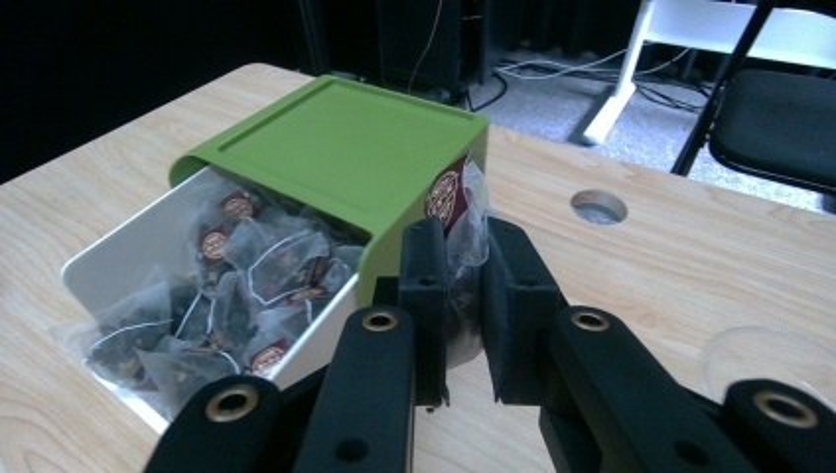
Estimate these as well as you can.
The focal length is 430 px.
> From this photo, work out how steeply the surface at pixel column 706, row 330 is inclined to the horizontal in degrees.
0 deg
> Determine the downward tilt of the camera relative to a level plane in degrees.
45 deg
